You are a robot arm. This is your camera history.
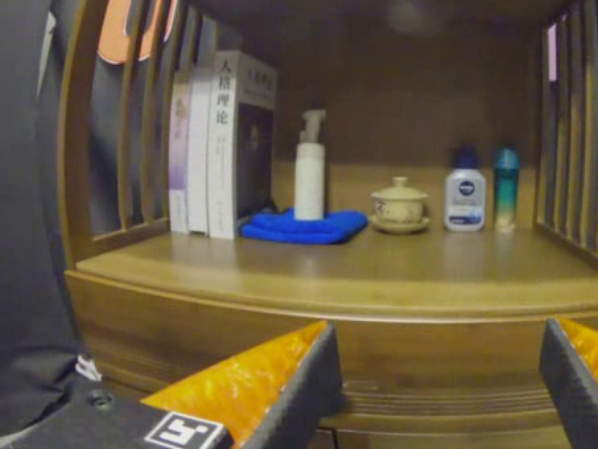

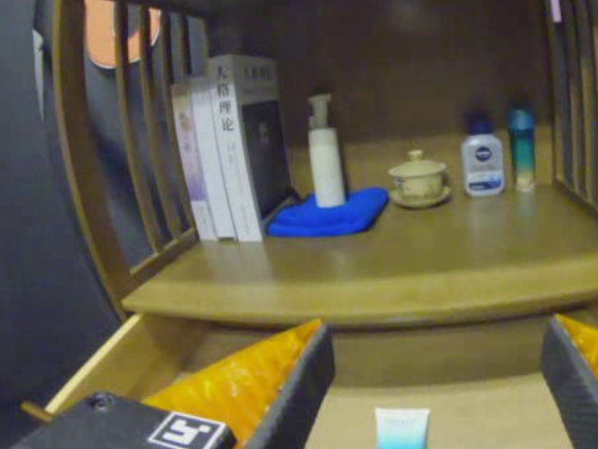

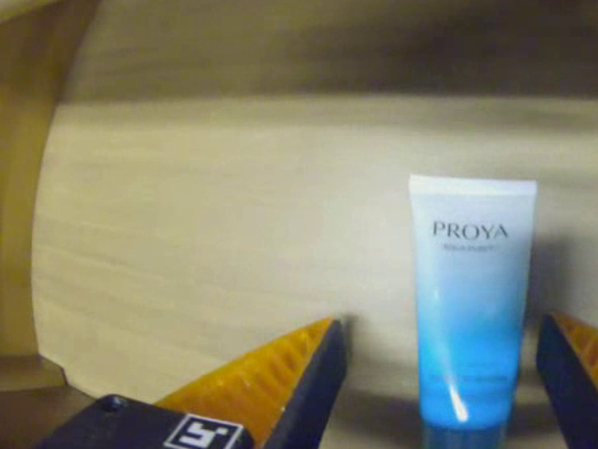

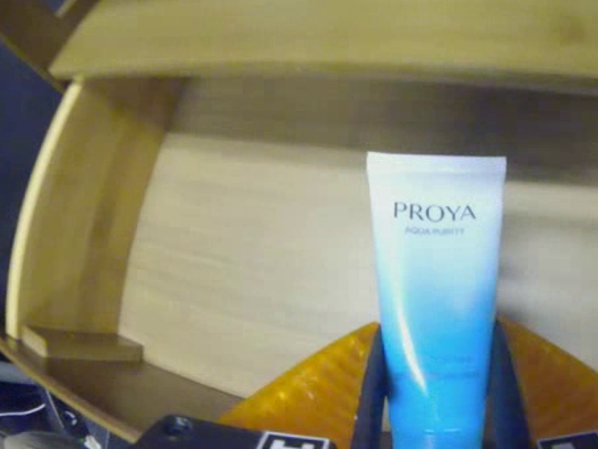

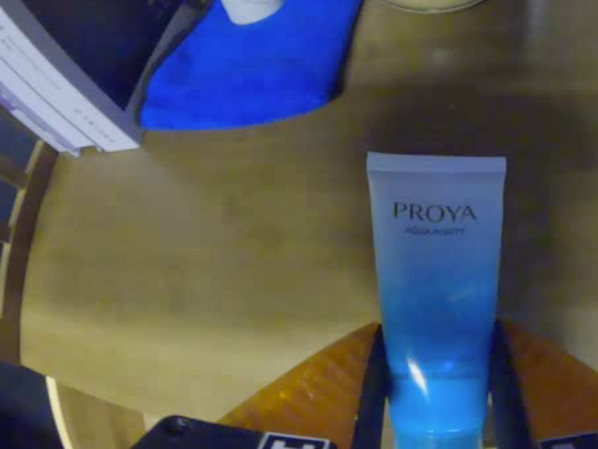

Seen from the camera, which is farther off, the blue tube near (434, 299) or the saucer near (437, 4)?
saucer
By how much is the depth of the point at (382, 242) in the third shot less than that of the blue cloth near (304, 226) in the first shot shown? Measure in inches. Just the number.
18.3
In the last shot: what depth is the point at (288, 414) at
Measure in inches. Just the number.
3.8
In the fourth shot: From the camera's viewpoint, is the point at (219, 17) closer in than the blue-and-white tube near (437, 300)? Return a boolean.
False
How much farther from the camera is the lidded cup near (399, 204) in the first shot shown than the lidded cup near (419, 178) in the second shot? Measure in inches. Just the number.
4.2
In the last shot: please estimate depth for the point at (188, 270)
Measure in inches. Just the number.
8.8
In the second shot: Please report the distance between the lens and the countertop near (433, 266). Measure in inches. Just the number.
16.1
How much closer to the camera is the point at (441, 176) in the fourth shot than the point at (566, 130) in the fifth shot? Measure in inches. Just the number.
2.5
